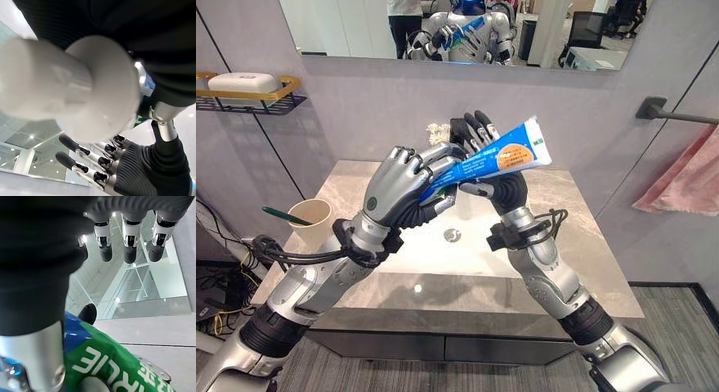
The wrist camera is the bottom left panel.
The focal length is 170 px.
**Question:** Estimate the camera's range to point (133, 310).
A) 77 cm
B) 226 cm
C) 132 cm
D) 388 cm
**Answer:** A)

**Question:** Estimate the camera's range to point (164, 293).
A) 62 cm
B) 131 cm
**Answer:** A)

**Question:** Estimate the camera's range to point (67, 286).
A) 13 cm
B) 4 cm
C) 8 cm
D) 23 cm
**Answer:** C)

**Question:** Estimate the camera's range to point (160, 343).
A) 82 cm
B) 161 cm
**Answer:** A)

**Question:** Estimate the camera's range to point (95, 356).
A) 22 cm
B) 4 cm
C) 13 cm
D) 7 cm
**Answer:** C)

